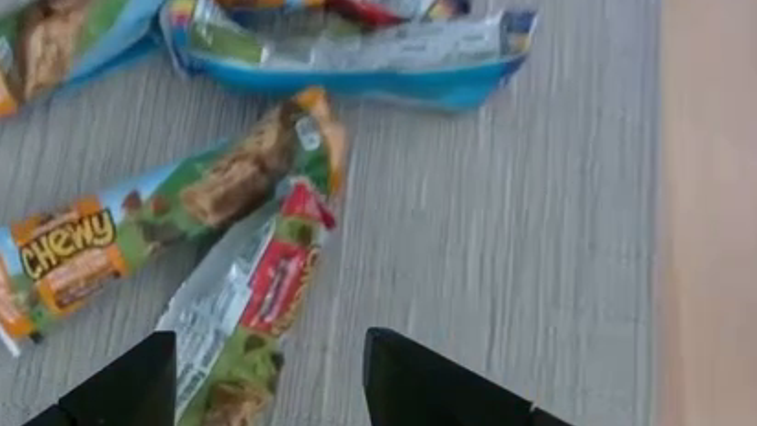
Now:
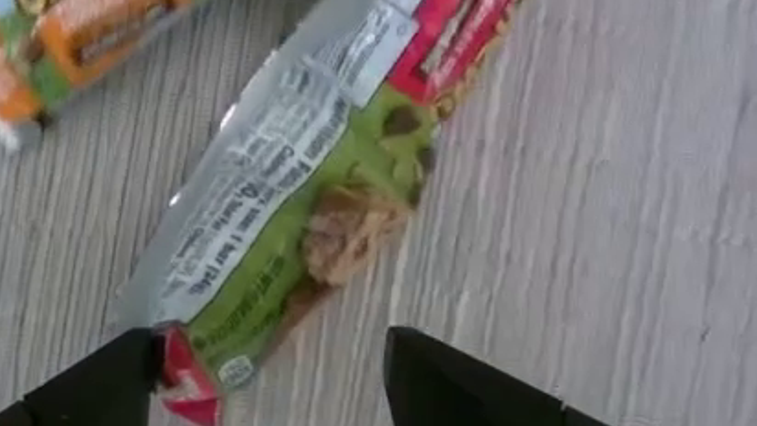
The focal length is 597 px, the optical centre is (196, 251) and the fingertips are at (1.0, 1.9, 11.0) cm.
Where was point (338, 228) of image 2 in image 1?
[225, 415]
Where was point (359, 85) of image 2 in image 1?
[225, 323]
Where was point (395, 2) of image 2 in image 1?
[237, 278]
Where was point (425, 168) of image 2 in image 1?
[277, 366]
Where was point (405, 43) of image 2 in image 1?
[246, 300]
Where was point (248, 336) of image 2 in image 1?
out of view
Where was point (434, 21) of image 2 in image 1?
[261, 287]
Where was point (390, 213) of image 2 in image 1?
[257, 400]
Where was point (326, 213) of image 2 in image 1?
[216, 407]
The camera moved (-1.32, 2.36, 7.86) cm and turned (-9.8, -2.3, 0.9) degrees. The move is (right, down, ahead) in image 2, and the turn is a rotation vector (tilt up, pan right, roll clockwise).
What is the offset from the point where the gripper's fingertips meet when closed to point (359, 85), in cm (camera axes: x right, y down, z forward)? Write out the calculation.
In image 1: (225, 323)
Lens distortion: small
Corrected for the turn = (225, 323) rotated by (9.8, 2.3, -0.9) degrees = (249, 220)
Disparity in y = 220 - 85 = 135 px
Pixels from centre = 220 - 251 = -31 px
Depth = (focal length · move down - pixels from centre · move ahead) / disparity = (597 · 2.36 - (-31) · 7.86) / 135 = (1408.92 - (-243.66)) / 135 = 1652.58 / 135 = 12.2 cm
Right of the camera = (x - centre x) · depth / focal length = (359 - 196) · 12.2 / 597 = 3.3 cm
Down from the camera = (y - centre y) · depth / focal length = (85 - 251) · 12.2 / 597 = -3.4 cm
Offset = (right, down, depth) - fingertips = (3.3, -3.4, 12.2) - (1.0, 1.9, 11.0) = (2.3, -5.3, 1.2) cm
Between the fingers? no
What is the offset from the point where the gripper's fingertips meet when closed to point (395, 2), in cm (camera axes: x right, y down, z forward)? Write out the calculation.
In image 1: (237, 278)
Lens distortion: small
Corrected for the turn = (237, 278) rotated by (9.8, 2.3, -0.9) degrees = (261, 175)
Disparity in y = 175 - 2 = 173 px
Pixels from centre = 175 - 251 = -76 px
Depth = (focal length · move down - pixels from centre · move ahead) / disparity = (597 · 2.36 - (-76) · 7.86) / 173 = (1408.92 - (-597.36)) / 173 = 2006.28 / 173 = 11.6 cm
Right of the camera = (x - centre x) · depth / focal length = (395 - 196) · 11.6 / 597 = 3.9 cm
Down from the camera = (y - centre y) · depth / focal length = (2 - 251) · 11.6 / 597 = -4.8 cm
Offset = (right, down, depth) - fingertips = (3.9, -4.8, 11.6) - (1.0, 1.9, 11.0) = (2.9, -6.7, 0.6) cm
Between the fingers? no
